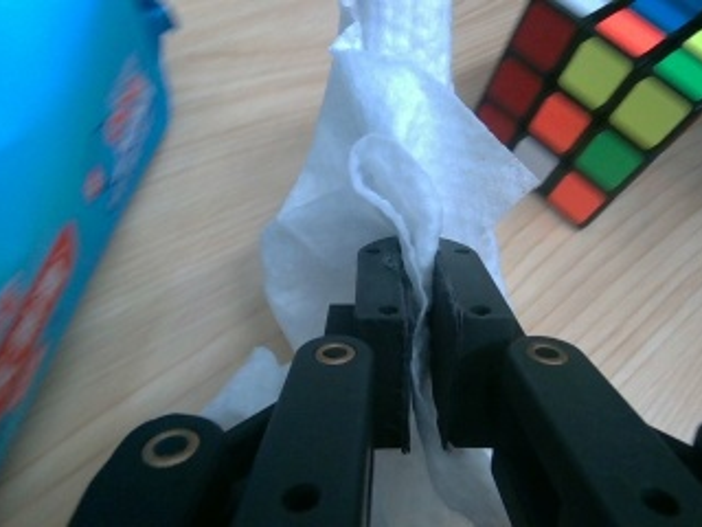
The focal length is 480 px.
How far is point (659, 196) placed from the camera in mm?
177

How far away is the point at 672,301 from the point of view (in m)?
0.153

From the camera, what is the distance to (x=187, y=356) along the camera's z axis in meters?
0.122

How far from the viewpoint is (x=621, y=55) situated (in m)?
0.121

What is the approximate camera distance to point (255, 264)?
0.137m

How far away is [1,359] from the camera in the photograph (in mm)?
86

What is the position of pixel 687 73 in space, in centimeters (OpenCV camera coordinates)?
(8.7, -4.9, 11.9)

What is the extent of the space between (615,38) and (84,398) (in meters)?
0.160

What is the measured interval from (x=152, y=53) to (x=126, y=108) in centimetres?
2.5

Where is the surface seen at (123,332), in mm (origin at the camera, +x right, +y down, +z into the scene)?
(-57, 18, 122)

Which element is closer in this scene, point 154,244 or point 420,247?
point 420,247

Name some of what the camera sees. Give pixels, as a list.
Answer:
- white wet wipe [398, 187]

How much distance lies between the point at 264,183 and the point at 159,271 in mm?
42

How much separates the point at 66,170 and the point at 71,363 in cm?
4.9

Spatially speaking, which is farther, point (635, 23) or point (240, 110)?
point (240, 110)

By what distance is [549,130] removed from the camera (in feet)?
0.483

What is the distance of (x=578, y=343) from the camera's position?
0.140 metres

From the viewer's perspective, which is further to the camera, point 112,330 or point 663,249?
point 663,249
